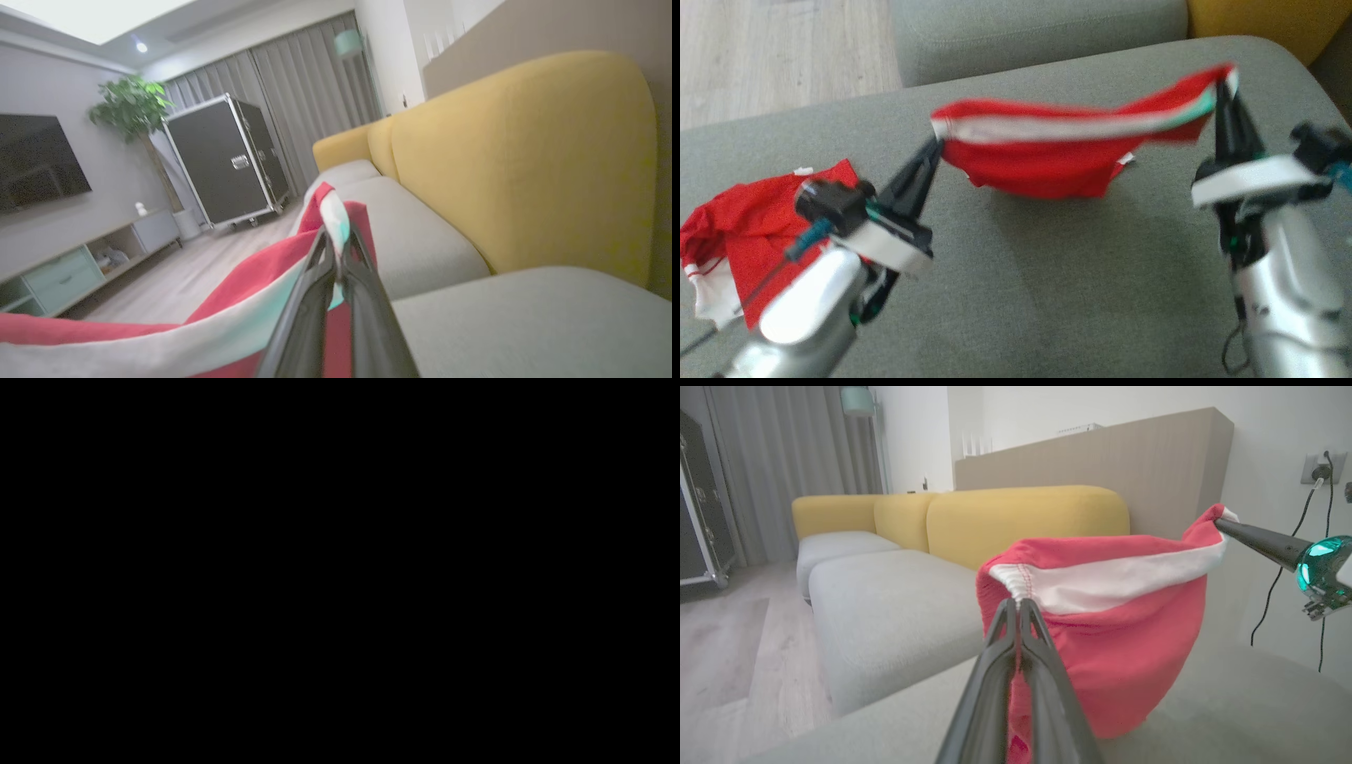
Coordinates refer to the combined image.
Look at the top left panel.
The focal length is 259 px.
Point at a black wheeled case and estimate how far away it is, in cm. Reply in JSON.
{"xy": [225, 157], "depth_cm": 249.9}
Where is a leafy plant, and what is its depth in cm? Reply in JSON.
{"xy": [131, 105], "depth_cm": 270.2}
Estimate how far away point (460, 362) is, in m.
0.28
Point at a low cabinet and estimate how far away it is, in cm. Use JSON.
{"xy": [68, 263], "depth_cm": 172.6}
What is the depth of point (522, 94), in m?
0.44
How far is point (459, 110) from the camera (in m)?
0.60
